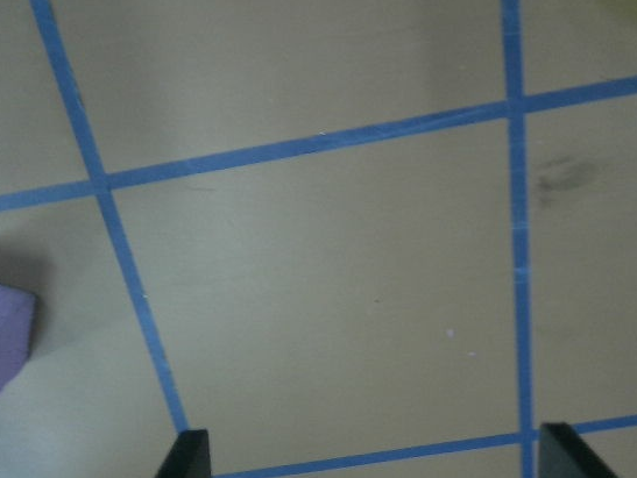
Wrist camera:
Looking at this photo, what's the depth of the spot at column 351, row 241 (cm)? Tell me briefly.
=> I'd estimate 33 cm.
closer one? the spot at column 508, row 276 / the spot at column 313, row 41
Tell me briefly.
=> The spot at column 313, row 41, I think.
What's the depth to the spot at column 172, row 121 (cm)? Tell me briefly.
=> 31 cm from the camera.
Please report the distance between the lens and the spot at column 420, row 186. In cm, please. Tell me briefly.
=> Maybe 32 cm.
Any idea how far the spot at column 351, row 241 is from the spot at column 172, row 121 (cm)? Tell me briefly.
=> Close to 13 cm.
